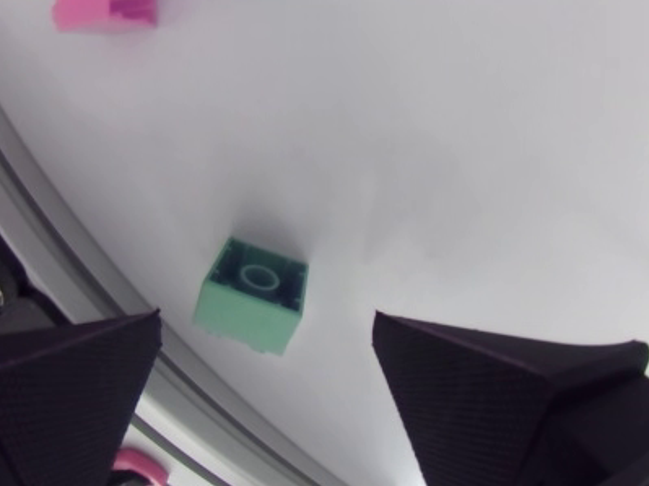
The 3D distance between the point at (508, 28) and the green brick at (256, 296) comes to 0.123 m.
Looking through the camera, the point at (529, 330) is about 0.151 m away.
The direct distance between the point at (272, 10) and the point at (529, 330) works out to 0.167 m.
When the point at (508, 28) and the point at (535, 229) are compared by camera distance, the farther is the point at (535, 229).
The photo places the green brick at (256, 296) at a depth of 0.116 m.
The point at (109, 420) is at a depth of 0.068 m.
